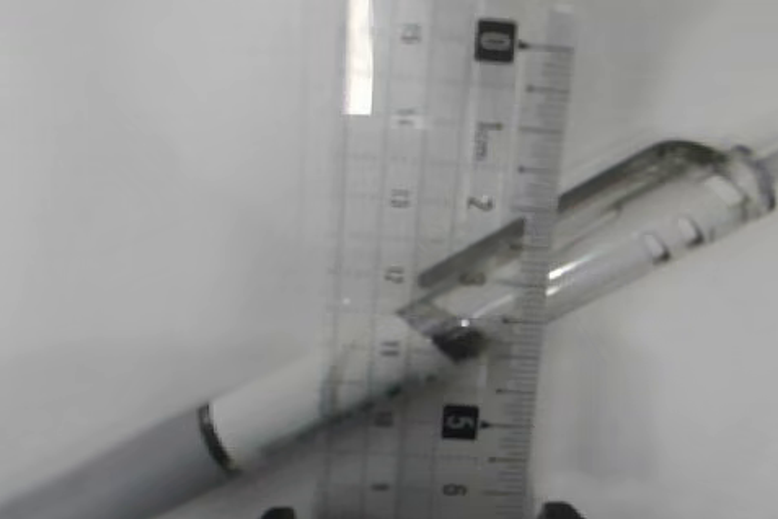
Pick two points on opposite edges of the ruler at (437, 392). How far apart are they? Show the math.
True span: about 3.0 cm
Opposite edges: (329, 385), (534, 399)
Apparent span = sqrt((534 - 329)^2 + (399 - 385)^2) = 205 px
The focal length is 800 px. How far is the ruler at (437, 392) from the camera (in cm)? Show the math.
Distance from the camera = focal length * true span / apparent span = 800 * 3.0 / 205 = 11.7 cm
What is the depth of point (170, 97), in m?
0.110
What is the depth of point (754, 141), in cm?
11.7
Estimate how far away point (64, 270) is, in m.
0.114
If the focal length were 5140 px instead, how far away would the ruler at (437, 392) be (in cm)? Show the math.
Distance from the camera = focal length * true span / apparent span = 5140 * 3.0 / 205 = 75.2 cm
